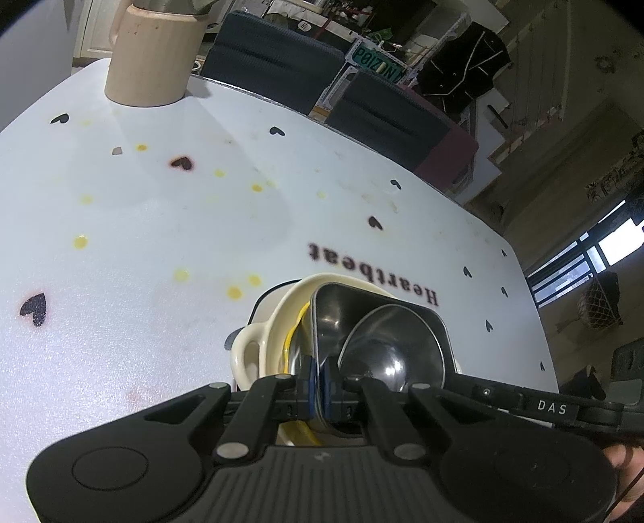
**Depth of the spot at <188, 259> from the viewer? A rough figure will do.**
~26 cm

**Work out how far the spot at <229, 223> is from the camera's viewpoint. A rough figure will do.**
~30 cm

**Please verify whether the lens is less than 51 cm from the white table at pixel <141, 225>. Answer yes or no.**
Yes

